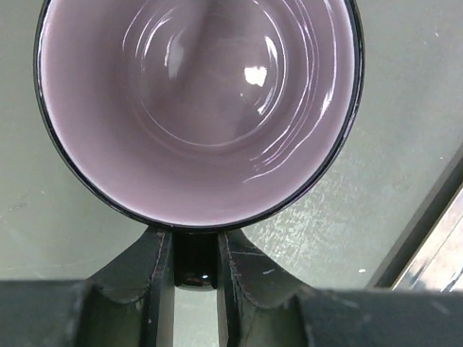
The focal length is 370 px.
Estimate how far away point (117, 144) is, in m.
0.133
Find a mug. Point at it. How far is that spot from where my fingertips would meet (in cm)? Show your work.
Where the fingertips would meet: pixel (196, 218), depth: about 14.9 cm
Mug: pixel (199, 66), depth: about 17.3 cm
Forward = object depth - fingertip depth = 17.3 - 14.9 = 2.4 cm
Right of the fingertips: about 0.1 cm
Down from the fingertips: about -6.8 cm
Distance = sqrt(forward^2 + right^2 + down^2) = sqrt(2.4^2 + 0.1^2 + (-6.8)^2) = 7.2 cm
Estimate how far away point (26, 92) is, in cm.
18.1
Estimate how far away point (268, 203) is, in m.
0.117
